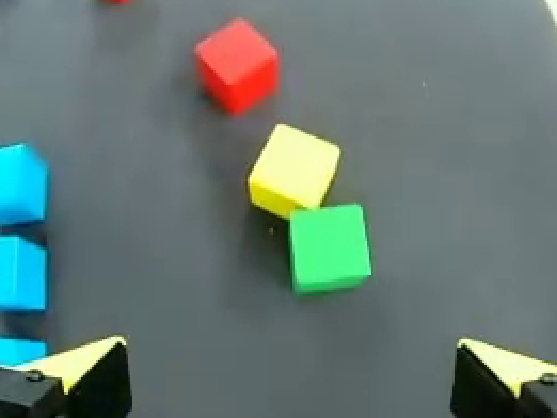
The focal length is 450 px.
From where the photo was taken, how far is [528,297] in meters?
0.200

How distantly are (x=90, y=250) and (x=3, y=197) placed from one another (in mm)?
51

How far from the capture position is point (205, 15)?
252mm

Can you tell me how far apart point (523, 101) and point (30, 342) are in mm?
297

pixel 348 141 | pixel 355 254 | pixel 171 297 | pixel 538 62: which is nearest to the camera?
pixel 355 254

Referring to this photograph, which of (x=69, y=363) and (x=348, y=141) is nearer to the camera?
(x=69, y=363)

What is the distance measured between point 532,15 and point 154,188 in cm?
27.5

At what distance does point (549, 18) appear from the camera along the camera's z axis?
26.0 cm

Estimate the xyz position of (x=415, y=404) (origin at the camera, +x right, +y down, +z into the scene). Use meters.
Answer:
(0.061, 0.090, 0.185)

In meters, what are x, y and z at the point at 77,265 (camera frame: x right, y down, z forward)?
(-0.098, 0.029, 0.204)

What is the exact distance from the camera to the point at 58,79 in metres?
0.238

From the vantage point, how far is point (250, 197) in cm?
21.6

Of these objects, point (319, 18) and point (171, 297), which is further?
point (319, 18)

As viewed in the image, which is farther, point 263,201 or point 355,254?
point 263,201

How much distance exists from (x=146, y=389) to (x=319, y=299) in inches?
3.52

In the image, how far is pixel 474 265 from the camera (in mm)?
206

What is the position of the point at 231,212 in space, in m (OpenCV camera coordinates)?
(-0.022, 0.002, 0.214)

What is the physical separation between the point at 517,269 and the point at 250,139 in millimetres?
153

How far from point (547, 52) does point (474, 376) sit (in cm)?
25.2

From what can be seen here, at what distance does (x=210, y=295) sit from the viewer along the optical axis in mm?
201

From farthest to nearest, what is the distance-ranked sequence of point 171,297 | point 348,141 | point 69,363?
point 348,141, point 171,297, point 69,363

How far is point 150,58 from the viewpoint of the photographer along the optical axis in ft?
0.795

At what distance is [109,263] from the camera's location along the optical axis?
0.672ft
